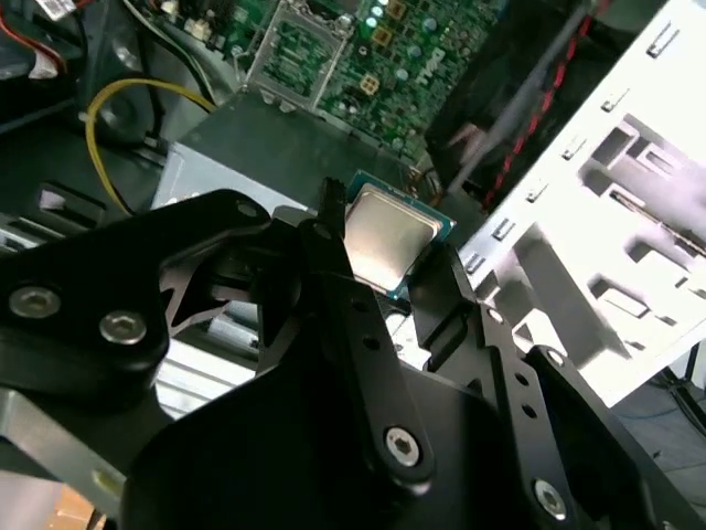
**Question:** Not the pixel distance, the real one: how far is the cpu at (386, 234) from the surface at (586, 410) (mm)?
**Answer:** Approx. 82 millimeters.

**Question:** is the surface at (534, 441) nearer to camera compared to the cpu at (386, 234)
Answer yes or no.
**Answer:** Yes.

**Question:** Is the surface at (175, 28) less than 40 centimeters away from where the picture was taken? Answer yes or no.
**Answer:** Yes.

